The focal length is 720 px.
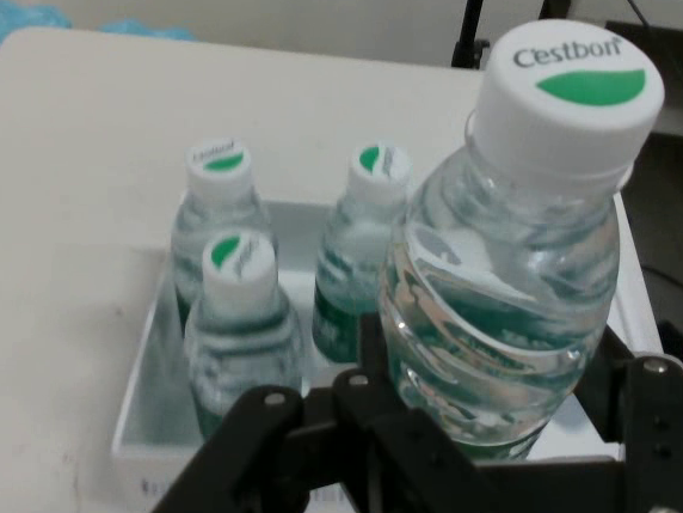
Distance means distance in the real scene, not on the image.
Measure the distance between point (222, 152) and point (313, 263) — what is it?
203 millimetres

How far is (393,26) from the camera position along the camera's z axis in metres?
1.139

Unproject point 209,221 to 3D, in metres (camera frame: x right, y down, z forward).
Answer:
(-0.067, -0.018, 0.370)

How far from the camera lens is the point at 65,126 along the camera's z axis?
0.651m

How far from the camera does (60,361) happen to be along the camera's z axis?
0.493 meters

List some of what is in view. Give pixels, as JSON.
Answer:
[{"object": "held water bottle", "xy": [511, 274]}]

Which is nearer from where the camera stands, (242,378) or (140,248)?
(242,378)

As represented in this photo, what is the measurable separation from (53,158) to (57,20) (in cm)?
53.3

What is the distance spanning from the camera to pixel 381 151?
364 millimetres

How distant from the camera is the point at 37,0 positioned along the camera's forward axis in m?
1.141

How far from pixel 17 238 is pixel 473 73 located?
0.466 meters

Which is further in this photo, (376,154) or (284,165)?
(284,165)

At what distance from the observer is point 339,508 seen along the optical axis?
1.359 feet

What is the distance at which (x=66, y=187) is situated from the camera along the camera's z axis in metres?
0.602

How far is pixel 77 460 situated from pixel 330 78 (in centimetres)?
44.1

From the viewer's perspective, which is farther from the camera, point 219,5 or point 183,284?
point 219,5

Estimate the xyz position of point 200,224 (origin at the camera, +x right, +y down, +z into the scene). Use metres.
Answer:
(-0.072, -0.017, 0.372)

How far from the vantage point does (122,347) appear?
19.83 inches
